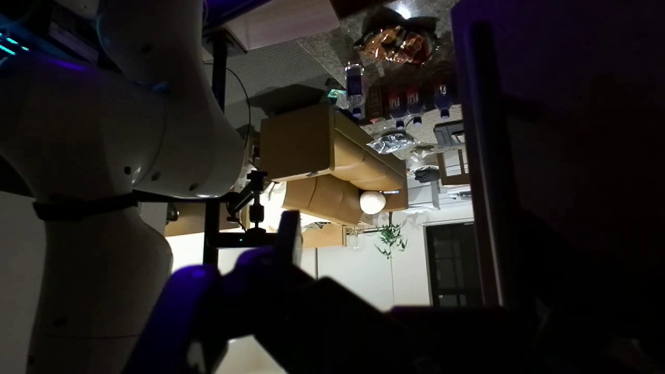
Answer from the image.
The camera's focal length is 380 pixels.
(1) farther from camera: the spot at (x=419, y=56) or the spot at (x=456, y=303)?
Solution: spot at (x=456, y=303)
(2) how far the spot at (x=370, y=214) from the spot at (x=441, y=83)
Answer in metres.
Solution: 3.87
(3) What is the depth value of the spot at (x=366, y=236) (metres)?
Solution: 5.61
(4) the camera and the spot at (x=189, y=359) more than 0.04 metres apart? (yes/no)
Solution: yes
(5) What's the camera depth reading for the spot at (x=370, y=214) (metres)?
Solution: 5.15
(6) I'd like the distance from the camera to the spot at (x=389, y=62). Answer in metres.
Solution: 1.31
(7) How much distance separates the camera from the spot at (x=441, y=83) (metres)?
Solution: 1.35
